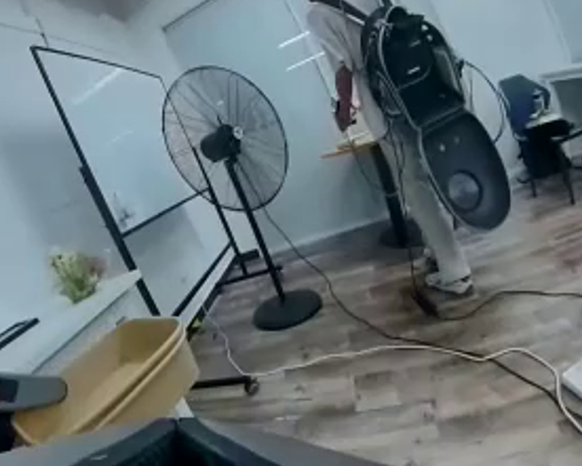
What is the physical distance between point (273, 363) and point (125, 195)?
3.497 ft

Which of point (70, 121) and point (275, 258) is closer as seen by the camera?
point (70, 121)

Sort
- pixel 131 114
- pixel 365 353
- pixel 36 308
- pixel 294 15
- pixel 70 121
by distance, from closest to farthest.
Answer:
pixel 36 308 → pixel 70 121 → pixel 365 353 → pixel 131 114 → pixel 294 15

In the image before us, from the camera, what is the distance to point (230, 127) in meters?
1.638

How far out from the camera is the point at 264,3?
261.4 centimetres

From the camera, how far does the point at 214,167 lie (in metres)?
1.735

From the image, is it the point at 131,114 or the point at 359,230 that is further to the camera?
the point at 359,230

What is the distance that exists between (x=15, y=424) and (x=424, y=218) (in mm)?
1622

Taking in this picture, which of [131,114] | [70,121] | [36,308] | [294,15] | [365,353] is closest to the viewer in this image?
[36,308]

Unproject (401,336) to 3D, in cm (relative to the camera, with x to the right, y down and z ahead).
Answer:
(50.2, 43.9, 141.9)

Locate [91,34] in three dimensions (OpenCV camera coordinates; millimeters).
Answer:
(-1447, -1653, 2009)

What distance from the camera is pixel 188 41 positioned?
8.921 ft

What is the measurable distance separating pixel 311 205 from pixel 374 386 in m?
2.087

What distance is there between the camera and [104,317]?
23.76 inches

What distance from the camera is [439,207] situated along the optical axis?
1.509 metres

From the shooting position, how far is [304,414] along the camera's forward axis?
1133mm

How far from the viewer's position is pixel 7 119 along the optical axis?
3.387 ft

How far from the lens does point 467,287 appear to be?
1553 millimetres

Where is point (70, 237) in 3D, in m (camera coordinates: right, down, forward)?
(-0.998, 0.004, 1.231)

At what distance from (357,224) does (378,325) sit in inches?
64.85

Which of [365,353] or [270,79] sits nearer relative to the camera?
[365,353]

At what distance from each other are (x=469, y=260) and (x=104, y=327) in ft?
6.230

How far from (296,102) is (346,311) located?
191.1cm
